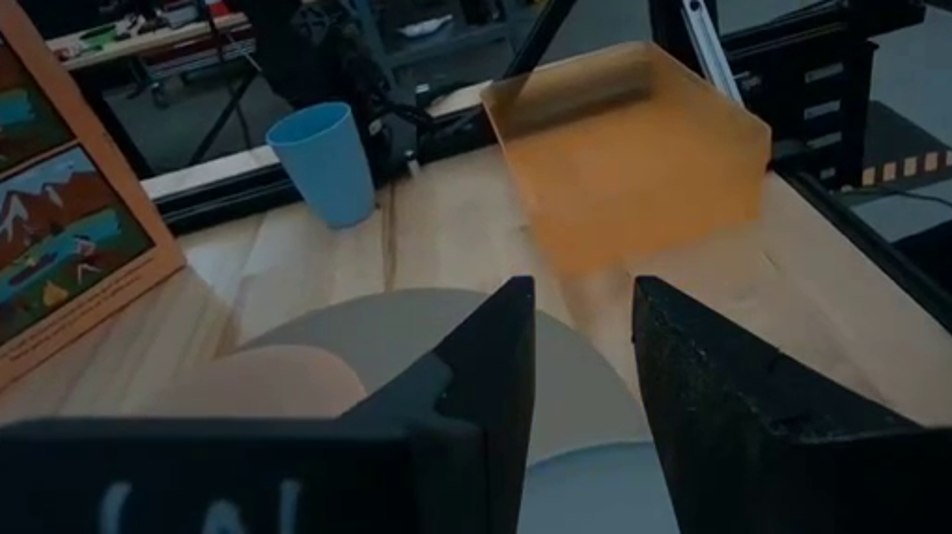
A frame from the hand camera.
For the light-blue cup at column 314, row 140, the width is 7 cm.
The estimate for the length of the light-blue cup at column 314, row 140 is 12 cm.
Relative to the camera, the light-blue cup at column 314, row 140 sits at a depth of 53 cm.
